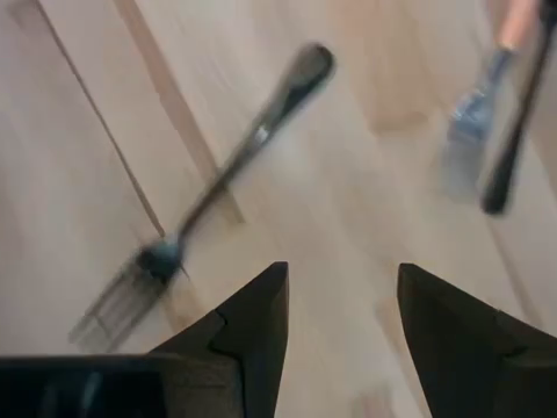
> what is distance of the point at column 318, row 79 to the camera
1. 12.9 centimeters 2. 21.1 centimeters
2
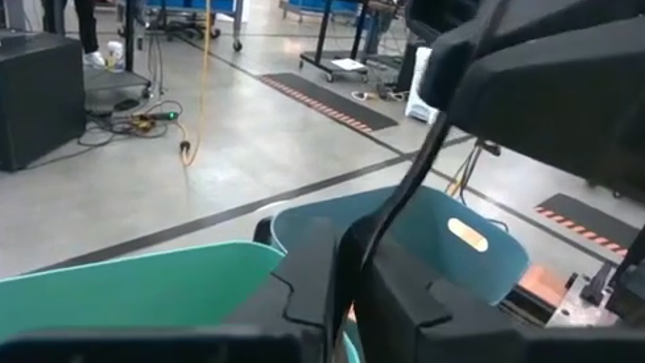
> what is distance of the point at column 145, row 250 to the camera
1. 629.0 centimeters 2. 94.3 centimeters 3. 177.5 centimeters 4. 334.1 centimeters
3
